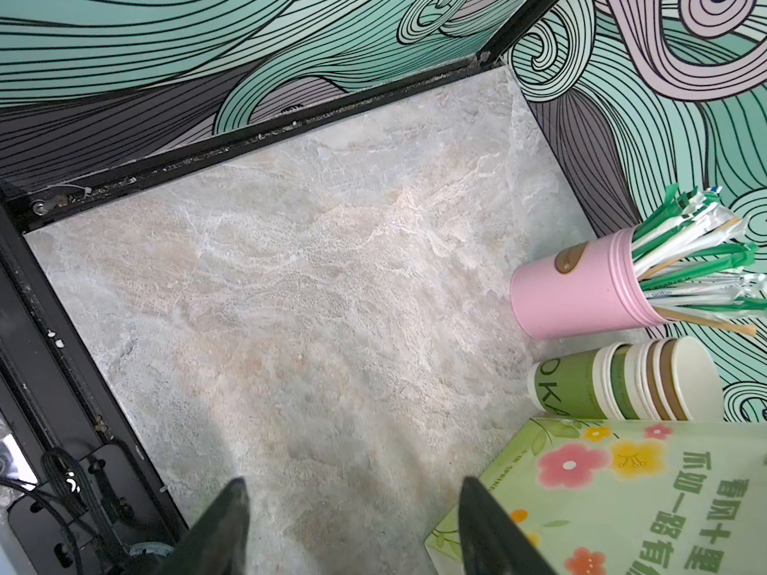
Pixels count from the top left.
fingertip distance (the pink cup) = 436 mm
